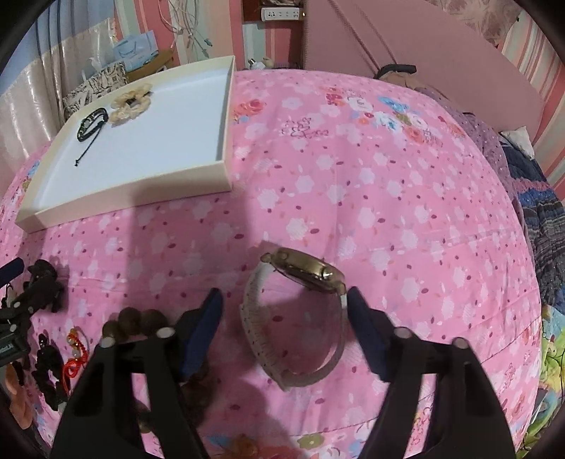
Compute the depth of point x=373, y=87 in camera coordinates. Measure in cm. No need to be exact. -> About 25 centimetres
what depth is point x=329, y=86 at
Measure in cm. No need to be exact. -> About 23 centimetres
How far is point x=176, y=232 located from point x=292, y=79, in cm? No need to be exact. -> About 24 centimetres
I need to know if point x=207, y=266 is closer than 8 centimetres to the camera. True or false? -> False
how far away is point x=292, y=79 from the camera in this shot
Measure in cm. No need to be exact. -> About 24 centimetres
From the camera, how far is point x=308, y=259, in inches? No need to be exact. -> About 4 inches
